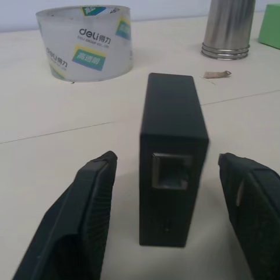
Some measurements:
Side to side, the width of the small black box @ 171,146 is about 0.8 inches.
Relative to the camera, the small black box @ 171,146 sits at a depth of 2.7 inches.
Based on the photo, the length of the small black box @ 171,146 is estimated at 2.9 inches.
